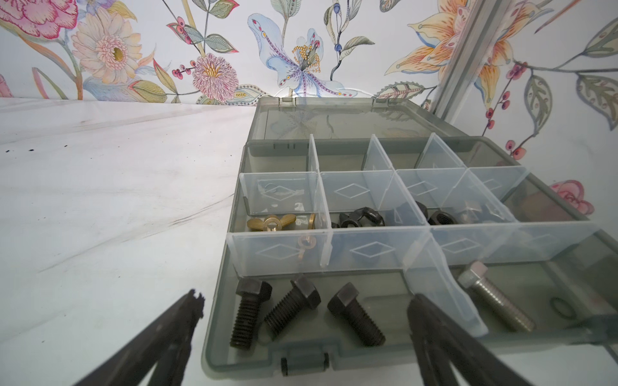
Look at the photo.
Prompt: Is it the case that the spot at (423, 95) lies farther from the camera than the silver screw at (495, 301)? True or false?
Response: true

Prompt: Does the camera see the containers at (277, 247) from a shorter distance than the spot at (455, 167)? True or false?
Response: true

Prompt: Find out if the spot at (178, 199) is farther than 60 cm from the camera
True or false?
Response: false

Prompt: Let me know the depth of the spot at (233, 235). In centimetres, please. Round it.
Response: 14 cm

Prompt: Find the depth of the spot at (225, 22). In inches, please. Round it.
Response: 15 in

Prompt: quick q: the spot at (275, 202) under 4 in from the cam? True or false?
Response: false

